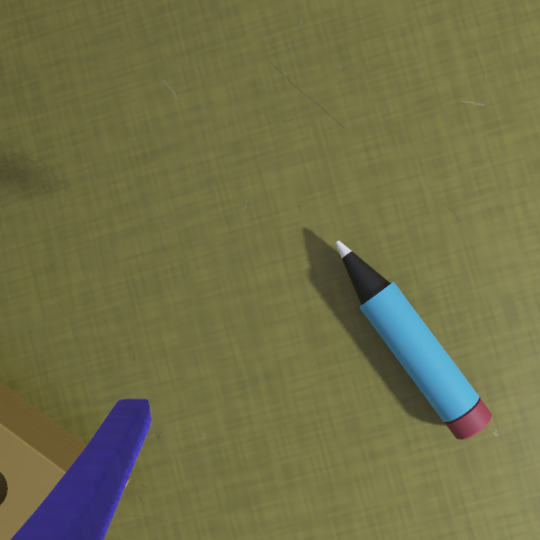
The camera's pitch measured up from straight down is 10°.
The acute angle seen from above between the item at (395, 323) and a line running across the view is 54°.
